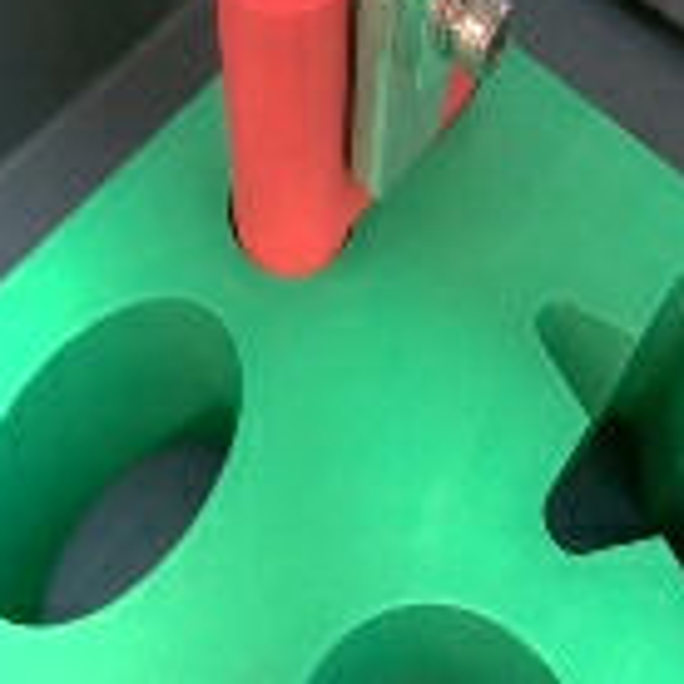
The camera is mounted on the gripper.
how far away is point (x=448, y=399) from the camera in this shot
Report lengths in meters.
0.145 meters.
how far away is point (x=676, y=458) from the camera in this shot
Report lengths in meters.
0.176 meters.
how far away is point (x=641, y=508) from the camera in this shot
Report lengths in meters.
0.194 meters.
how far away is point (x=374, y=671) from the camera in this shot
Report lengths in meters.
0.149 meters.
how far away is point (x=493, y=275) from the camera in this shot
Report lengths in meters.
0.158 meters.
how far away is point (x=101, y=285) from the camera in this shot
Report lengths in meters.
0.153 meters.
